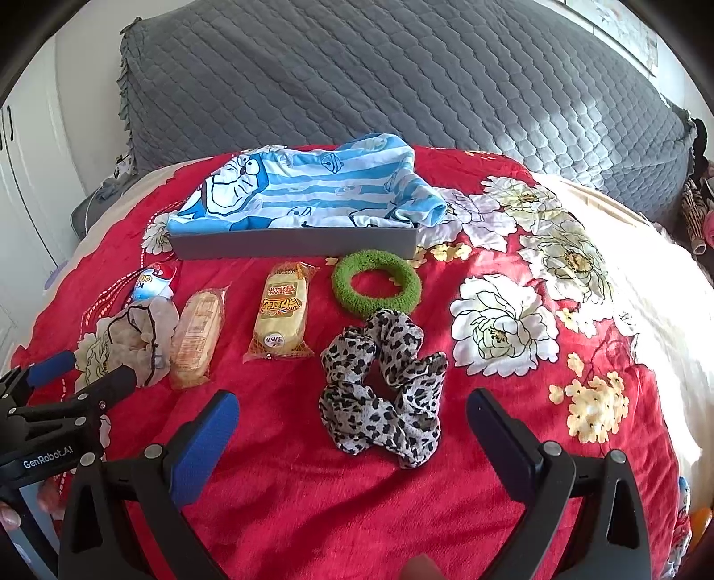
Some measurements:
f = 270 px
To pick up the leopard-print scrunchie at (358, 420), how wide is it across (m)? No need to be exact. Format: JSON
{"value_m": 0.07}

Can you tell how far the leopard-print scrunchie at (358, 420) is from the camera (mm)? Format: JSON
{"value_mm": 136}

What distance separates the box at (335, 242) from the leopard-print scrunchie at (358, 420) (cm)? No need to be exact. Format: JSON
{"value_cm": 18}

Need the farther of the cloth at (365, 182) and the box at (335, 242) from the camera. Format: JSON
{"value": "cloth"}

